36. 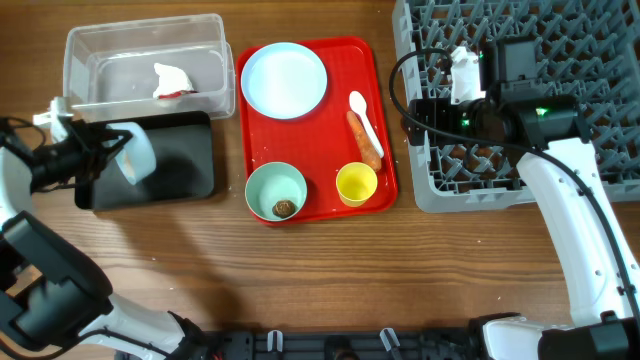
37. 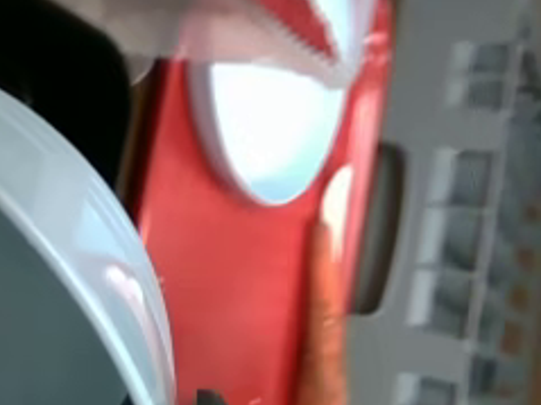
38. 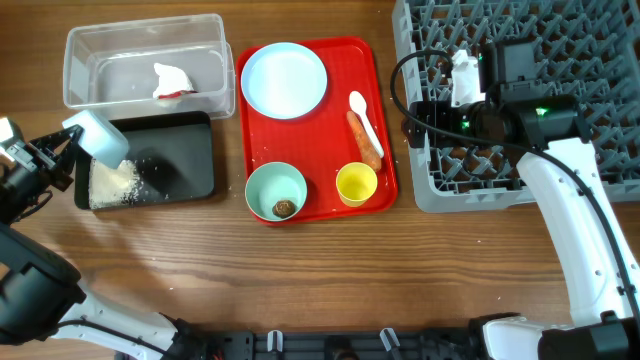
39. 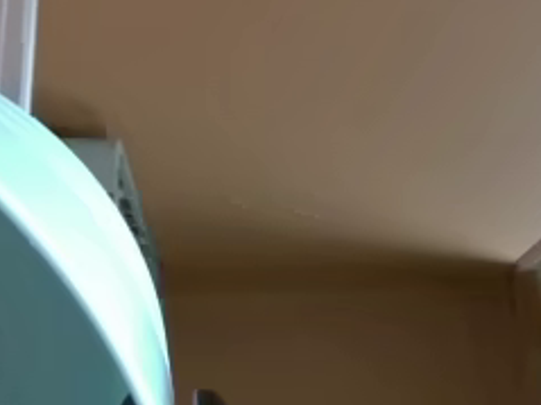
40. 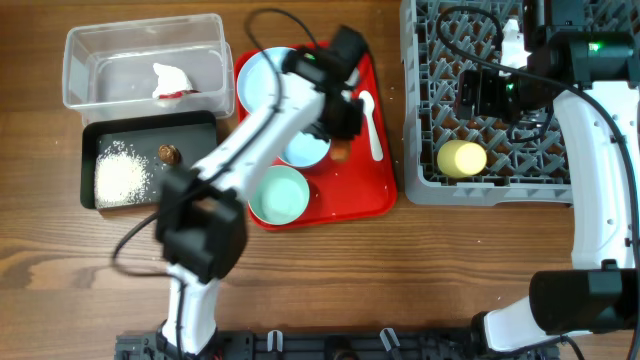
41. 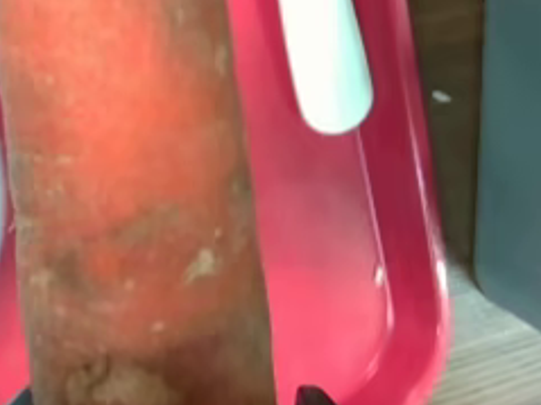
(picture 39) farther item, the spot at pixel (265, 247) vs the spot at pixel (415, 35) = The spot at pixel (265, 247)
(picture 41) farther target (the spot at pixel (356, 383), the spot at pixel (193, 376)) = The spot at pixel (356, 383)
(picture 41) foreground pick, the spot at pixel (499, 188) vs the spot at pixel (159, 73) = The spot at pixel (159, 73)
